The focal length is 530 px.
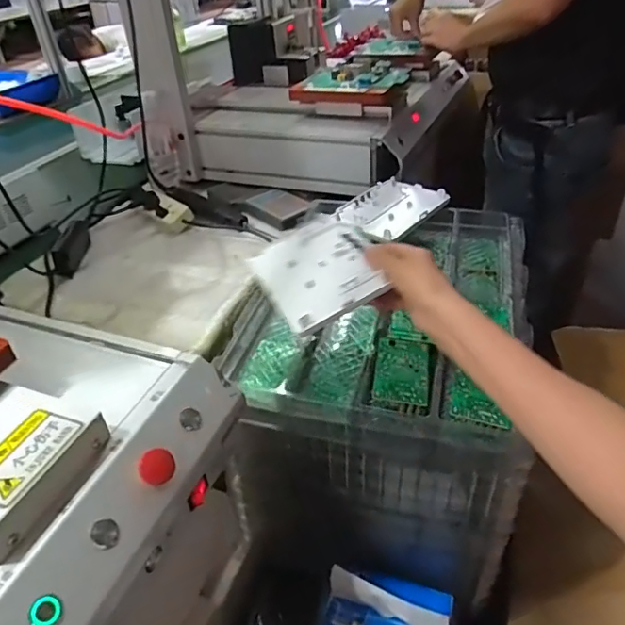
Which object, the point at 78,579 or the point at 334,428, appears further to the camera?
the point at 334,428

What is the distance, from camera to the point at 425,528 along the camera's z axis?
0.647 meters

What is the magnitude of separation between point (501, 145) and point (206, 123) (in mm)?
625

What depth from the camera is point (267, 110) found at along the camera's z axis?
3.752ft

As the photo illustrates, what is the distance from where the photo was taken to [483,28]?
3.311 feet

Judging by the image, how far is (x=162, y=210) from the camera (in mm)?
1017

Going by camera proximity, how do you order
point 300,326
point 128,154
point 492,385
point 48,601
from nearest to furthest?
point 48,601 → point 492,385 → point 300,326 → point 128,154

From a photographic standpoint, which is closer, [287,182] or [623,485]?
[623,485]

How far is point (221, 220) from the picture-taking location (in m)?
1.013

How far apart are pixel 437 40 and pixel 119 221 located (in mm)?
773

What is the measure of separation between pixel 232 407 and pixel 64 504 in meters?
0.170

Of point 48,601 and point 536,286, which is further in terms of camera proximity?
point 536,286

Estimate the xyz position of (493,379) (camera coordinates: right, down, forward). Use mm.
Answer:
(161, 59, 470)

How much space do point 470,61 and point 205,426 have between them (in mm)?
1544

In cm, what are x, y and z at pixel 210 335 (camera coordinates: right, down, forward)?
(-15.1, 3.3, 77.7)

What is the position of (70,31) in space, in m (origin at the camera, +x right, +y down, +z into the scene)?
(-1.113, -1.290, 2.399)

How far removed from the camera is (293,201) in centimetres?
104.1

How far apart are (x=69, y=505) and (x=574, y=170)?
1040 mm

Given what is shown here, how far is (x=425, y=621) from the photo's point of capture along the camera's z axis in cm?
61.7

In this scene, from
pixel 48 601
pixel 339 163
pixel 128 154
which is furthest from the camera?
pixel 128 154

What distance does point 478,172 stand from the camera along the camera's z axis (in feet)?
4.531

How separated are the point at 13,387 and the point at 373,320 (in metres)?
0.446

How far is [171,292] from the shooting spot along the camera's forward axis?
2.833 feet
